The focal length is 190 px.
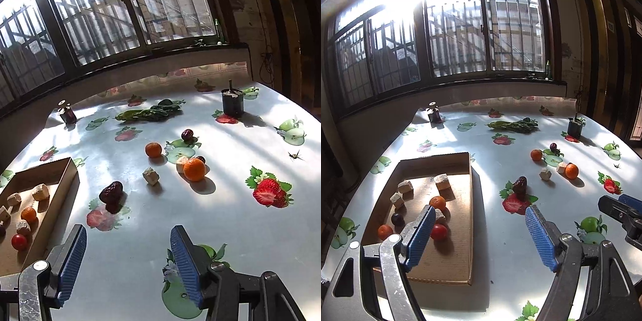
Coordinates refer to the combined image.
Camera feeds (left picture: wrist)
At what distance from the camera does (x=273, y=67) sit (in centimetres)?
119.3

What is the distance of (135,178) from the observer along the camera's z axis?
341 millimetres

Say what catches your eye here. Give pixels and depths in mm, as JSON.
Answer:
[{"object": "date", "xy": [111, 193], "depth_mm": 292}]

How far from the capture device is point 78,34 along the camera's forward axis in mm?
1171

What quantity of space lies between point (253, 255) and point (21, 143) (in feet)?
6.615

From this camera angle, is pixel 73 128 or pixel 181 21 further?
pixel 181 21

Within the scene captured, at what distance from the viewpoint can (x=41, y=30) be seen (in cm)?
107.5

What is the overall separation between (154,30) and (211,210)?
4.634ft

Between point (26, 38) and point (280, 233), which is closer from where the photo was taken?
point (280, 233)

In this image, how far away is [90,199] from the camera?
1.048 ft

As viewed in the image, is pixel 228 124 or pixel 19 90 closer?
pixel 228 124

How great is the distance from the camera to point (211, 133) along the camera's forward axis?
16.27 inches

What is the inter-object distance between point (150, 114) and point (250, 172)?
1.060ft

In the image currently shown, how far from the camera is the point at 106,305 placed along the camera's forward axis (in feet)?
0.538

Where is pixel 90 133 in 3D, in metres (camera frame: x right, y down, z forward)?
(-0.218, -0.088, 0.563)

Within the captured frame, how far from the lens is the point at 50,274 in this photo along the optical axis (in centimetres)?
5.9

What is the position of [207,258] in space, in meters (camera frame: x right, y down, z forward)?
(0.025, 0.046, 0.081)

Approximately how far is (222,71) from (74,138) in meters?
0.592
